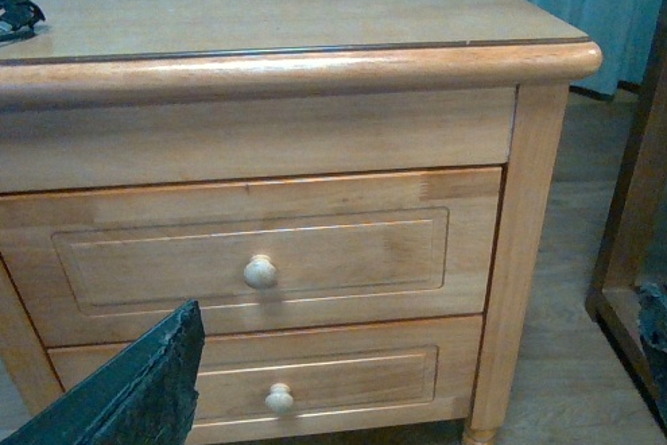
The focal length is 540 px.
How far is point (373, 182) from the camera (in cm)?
39.4
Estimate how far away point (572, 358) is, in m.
0.79
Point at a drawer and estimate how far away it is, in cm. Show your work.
Position in the image: (372, 247)
Endpoints: (10, 272), (492, 243)
Apparent span = √((492 - 10)² + (272 - 243)²) = 483 px
Actual span ≈ 37.4 cm
Depth = focal length · actual span / apparent span = 540 · 37.4 / 483 = 41.8 cm
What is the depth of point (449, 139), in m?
0.38
